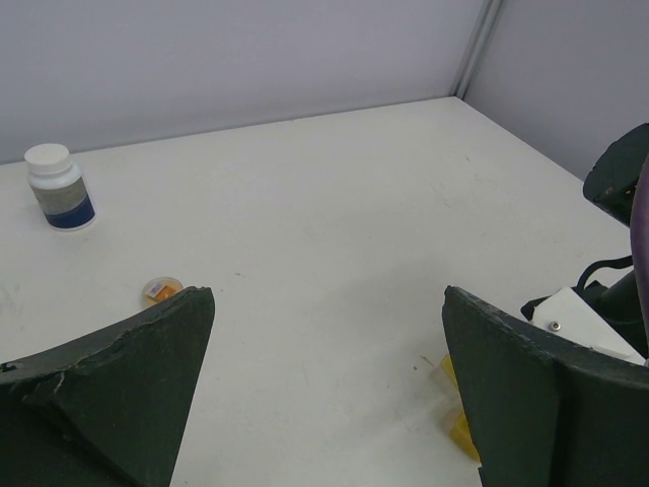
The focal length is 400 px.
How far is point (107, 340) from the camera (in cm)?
9.1
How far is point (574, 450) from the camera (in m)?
0.068
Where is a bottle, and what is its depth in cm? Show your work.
Position in the image: (55, 178)
Edge pixels: (44, 144), (72, 230)
Size in pixels = √((72 − 44)² + (230 − 144)²) = 90 px
Physical size ≈ 9.4 cm
Depth = focal length × physical size ÷ size in pixels = 400 × 9.4 ÷ 90 = 41.8 cm
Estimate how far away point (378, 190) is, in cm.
57.6
